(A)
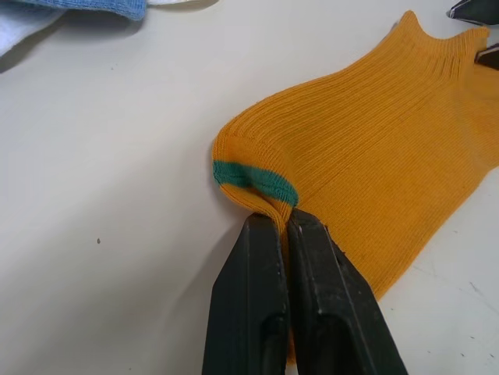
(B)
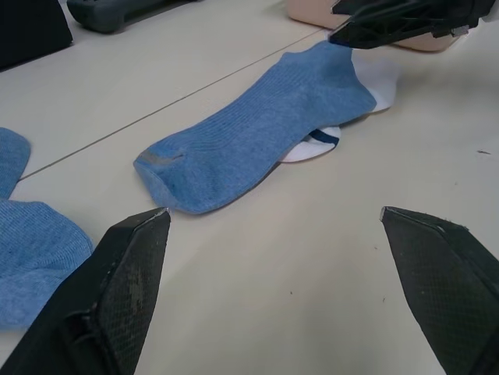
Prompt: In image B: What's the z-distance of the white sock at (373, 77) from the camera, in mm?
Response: 310

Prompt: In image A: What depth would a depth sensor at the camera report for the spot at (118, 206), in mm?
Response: 98

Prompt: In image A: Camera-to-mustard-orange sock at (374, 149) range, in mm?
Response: 126

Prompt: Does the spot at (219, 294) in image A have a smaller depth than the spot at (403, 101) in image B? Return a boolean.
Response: True

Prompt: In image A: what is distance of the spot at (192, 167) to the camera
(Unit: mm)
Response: 108

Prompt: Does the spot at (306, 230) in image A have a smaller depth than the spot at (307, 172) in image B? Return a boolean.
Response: True

